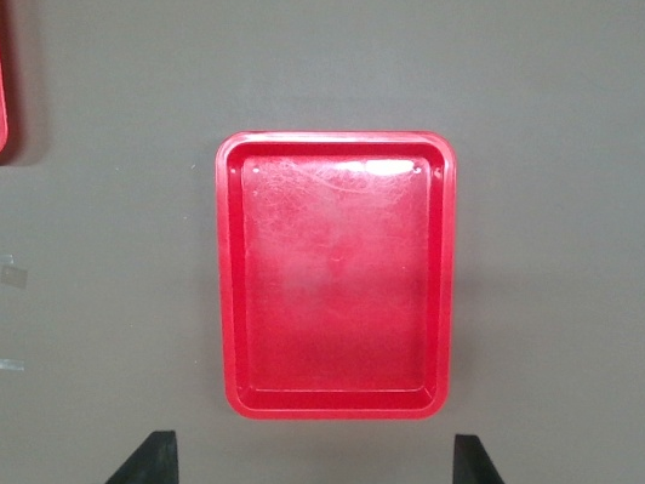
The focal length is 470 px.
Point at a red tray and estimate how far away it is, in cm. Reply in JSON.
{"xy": [337, 272], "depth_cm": 55.9}
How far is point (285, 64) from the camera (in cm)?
52.3
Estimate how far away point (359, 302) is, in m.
0.565
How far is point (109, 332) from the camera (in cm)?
57.1
